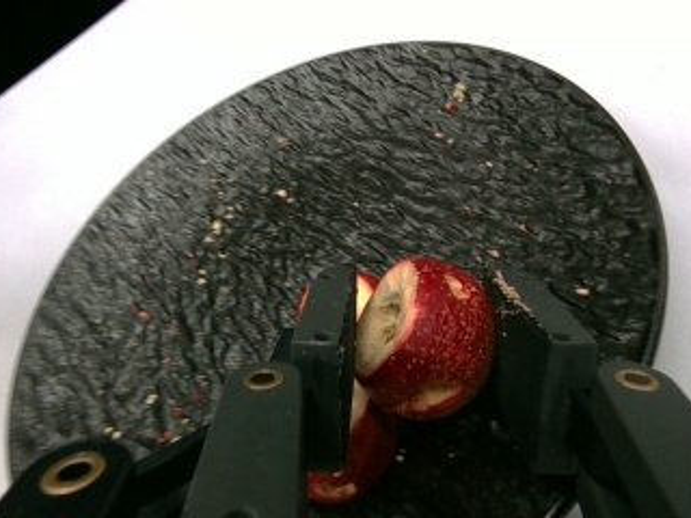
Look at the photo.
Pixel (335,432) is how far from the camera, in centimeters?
6.7 centimeters

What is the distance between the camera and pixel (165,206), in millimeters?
205 millimeters

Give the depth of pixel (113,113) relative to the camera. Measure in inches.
12.5 inches

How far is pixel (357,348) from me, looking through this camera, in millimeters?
85 millimeters

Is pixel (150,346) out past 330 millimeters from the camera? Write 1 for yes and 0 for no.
0

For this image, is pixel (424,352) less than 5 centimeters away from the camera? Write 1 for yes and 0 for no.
0

